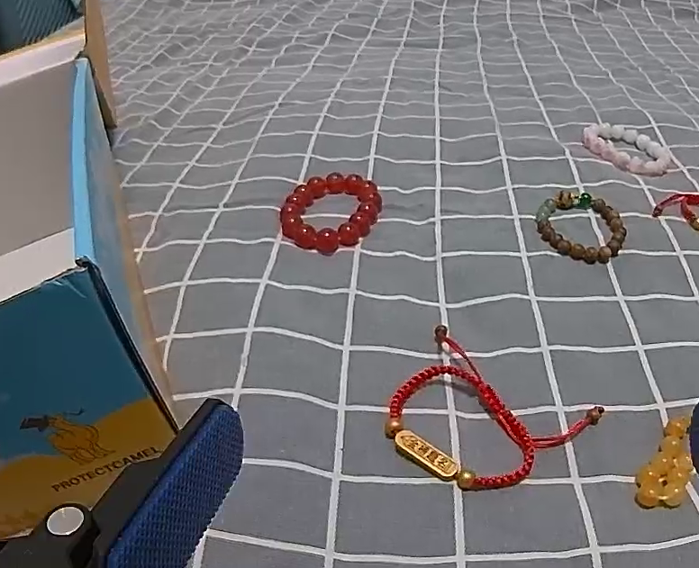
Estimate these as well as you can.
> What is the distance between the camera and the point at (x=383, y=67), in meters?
Close to 0.590 m.
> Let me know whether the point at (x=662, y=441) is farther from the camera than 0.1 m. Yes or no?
yes
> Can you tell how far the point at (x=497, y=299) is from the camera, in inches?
11.4 in from the camera.
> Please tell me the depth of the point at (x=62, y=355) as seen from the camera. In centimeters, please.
I'd estimate 17.2 cm.
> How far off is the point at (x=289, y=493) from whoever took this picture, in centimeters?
The depth is 21.5 cm.
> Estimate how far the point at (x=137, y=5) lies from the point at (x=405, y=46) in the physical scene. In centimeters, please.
The distance is about 60.2 cm.
